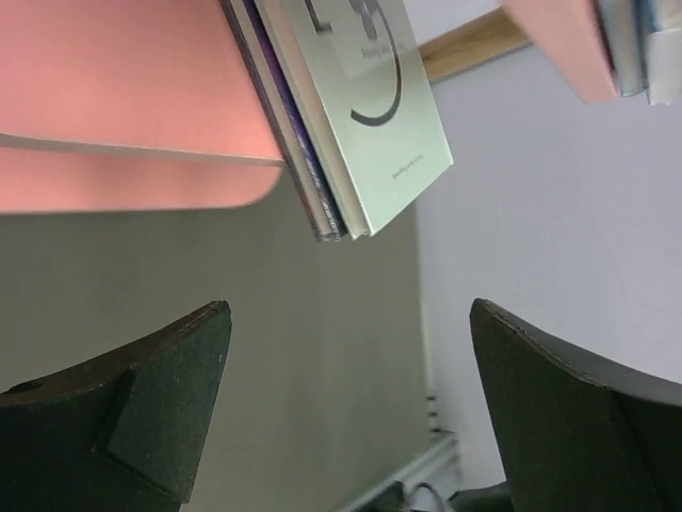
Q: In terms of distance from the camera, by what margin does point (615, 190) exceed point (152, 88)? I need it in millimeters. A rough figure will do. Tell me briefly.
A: Around 469 mm deeper.
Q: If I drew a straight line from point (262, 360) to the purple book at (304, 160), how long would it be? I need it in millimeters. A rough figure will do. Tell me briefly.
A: I get 284 mm.
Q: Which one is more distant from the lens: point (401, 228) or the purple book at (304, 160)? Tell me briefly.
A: Point (401, 228) lies farther out.
